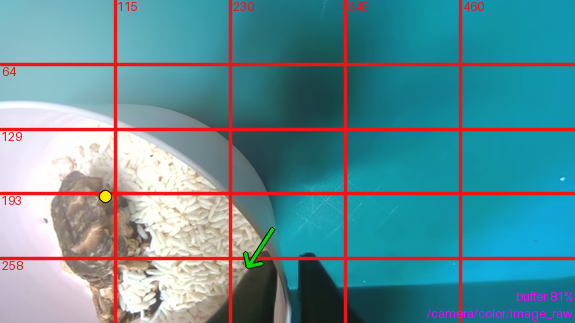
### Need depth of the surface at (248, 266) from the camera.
From the lens, the surface at (248, 266) is about 5.0 in away.

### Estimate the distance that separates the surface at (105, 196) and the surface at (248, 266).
From the surface at (105, 196) to the surface at (248, 266) it is 2.5 in.

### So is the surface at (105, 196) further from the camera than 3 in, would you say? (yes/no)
Yes.

